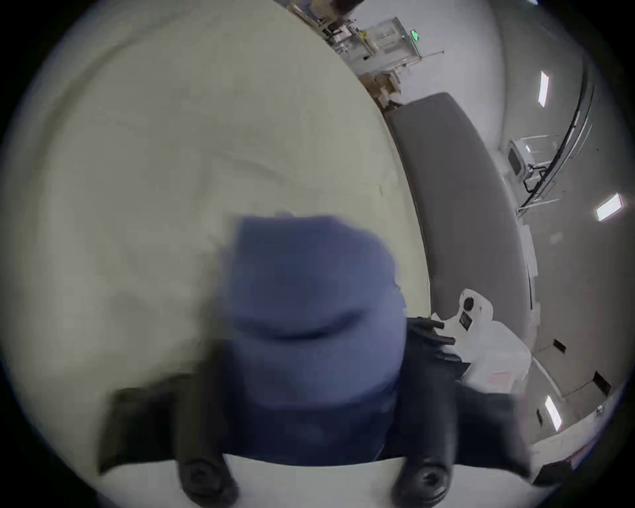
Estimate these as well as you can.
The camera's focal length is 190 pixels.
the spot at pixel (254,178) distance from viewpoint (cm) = 13.3
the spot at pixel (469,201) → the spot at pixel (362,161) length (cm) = 69.6
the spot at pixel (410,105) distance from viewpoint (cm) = 86.5
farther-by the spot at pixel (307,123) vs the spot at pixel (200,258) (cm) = 11.4
